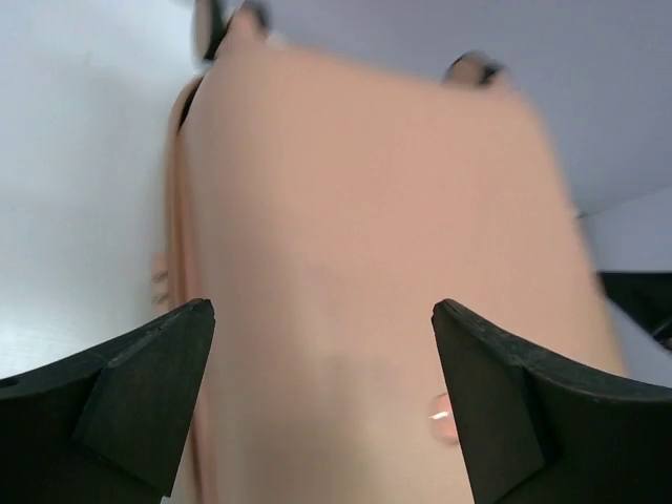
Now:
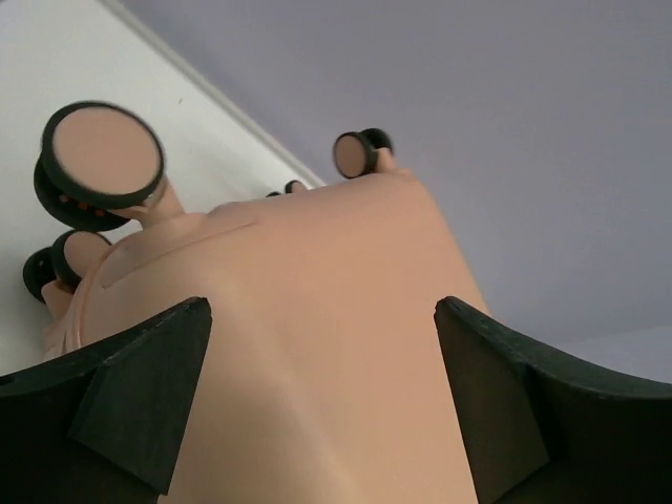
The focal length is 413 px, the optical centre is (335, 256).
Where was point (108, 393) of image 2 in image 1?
on the gripper
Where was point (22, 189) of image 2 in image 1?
out of view
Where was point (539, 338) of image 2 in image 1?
[617, 190]
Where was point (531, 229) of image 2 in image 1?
[589, 50]
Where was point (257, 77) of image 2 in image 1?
out of view
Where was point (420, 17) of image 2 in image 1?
out of view
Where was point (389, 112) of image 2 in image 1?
out of view
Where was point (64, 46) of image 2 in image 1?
out of view
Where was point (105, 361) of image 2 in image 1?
on the gripper
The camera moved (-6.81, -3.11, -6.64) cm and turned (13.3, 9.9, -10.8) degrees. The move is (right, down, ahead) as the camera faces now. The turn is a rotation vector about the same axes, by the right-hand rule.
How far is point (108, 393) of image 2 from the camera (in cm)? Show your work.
Match in image 1: it moves with the camera, so can't triangulate
Depth ≈ 8.6 cm
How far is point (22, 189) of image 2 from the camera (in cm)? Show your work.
Match in image 1: out of view, so can't triangulate
Depth ≈ 35.2 cm
